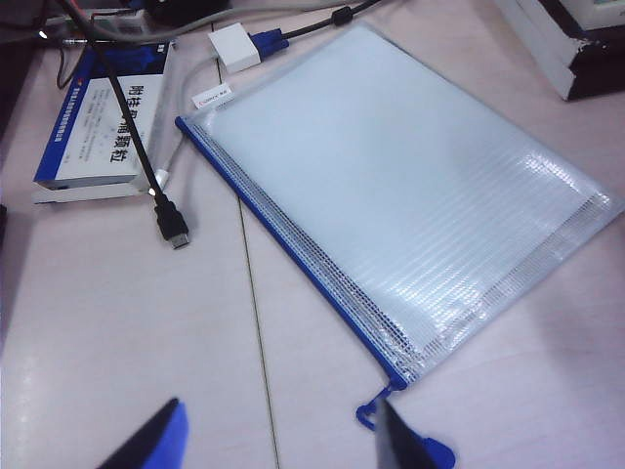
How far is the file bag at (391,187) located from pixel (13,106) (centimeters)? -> 40.4
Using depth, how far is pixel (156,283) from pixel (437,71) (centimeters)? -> 34.1
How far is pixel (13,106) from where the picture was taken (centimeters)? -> 46.6
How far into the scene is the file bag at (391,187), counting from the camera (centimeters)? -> 38.4
